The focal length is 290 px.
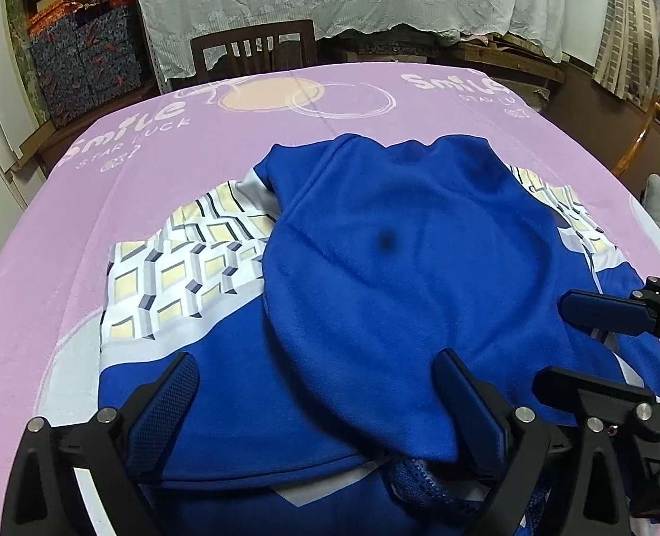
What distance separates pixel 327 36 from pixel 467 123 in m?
0.794

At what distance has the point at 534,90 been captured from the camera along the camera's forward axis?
97.0 cm

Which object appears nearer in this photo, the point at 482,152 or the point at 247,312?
the point at 247,312

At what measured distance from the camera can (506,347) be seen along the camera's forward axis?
95mm

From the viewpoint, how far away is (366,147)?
166 millimetres

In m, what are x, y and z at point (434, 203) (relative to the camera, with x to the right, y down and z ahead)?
(0.053, -0.032, 0.139)

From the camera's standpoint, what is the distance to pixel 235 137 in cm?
27.8

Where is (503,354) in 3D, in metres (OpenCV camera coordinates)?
(0.067, 0.033, 0.095)

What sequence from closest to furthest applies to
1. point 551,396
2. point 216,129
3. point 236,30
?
point 551,396, point 216,129, point 236,30

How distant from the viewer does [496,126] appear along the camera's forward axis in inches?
12.68

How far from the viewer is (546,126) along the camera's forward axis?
35.5 cm

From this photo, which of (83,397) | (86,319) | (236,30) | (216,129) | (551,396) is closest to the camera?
(551,396)

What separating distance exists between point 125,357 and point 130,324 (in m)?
0.022

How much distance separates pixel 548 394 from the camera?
0.080 metres

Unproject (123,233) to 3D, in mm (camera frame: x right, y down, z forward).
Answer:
(-163, -28, 188)

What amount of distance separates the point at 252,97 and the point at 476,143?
32.1 cm

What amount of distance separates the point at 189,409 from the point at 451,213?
0.147m

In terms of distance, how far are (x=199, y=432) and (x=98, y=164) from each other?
0.367m

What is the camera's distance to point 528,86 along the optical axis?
0.953 m

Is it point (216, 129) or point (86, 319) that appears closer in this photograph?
point (86, 319)

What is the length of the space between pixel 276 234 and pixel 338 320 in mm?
50

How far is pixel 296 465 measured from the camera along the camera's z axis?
0.258 ft

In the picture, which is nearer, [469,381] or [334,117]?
[469,381]
